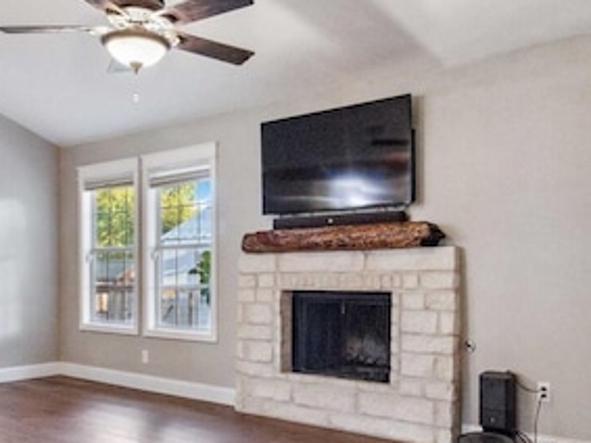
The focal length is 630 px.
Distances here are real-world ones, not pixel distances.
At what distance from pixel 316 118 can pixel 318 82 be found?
256 mm

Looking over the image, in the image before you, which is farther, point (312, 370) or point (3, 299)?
point (3, 299)

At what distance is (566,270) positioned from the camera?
3735mm

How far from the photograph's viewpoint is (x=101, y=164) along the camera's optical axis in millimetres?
6318

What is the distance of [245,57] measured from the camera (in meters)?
3.17

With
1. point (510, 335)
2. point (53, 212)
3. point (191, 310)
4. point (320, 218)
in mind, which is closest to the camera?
point (510, 335)

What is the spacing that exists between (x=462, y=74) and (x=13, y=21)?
317 centimetres

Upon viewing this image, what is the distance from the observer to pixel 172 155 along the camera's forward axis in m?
5.72

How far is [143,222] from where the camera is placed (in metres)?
5.97

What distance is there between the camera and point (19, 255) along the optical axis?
6.28 meters

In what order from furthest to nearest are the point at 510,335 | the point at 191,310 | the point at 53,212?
the point at 53,212 > the point at 191,310 > the point at 510,335

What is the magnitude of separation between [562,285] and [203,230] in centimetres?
297

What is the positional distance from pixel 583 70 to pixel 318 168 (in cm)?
173

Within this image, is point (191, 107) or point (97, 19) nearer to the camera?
point (97, 19)

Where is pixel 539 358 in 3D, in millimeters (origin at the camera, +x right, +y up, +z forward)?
(1425, -819, 3765)

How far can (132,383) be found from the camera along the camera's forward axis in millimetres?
5821

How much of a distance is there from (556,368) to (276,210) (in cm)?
223

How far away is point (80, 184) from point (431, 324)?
4.12 m

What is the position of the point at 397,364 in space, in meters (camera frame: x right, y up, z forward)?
(0.66, -0.95, 4.14)

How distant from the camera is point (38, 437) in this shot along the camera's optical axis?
386cm

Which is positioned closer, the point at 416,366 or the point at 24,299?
the point at 416,366

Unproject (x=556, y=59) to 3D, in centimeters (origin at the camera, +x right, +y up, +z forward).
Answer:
(147, 89, 390)

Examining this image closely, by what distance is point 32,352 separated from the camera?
6.31m
